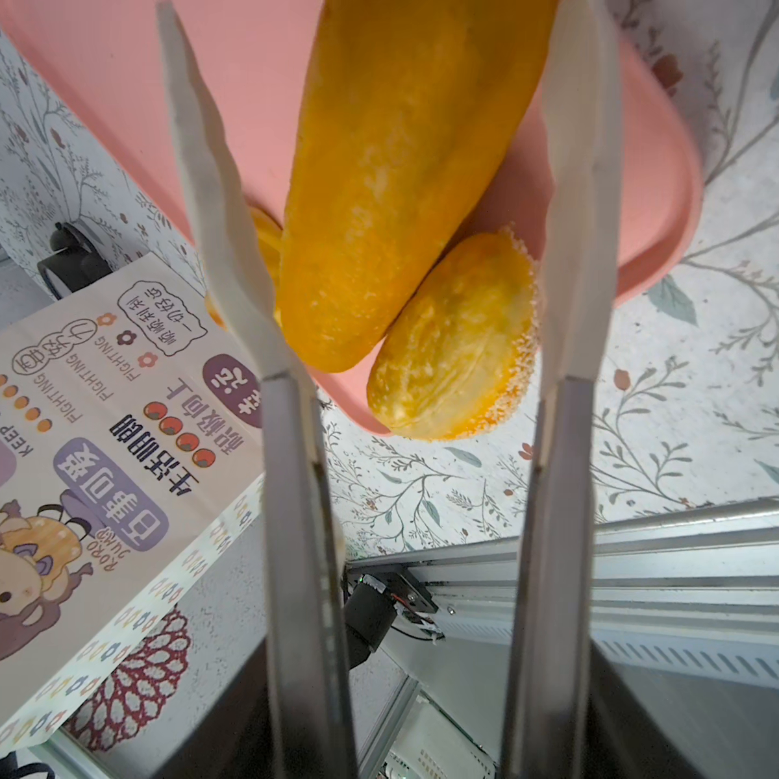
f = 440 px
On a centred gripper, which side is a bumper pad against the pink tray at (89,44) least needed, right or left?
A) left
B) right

B

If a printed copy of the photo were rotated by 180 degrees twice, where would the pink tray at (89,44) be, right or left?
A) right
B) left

B

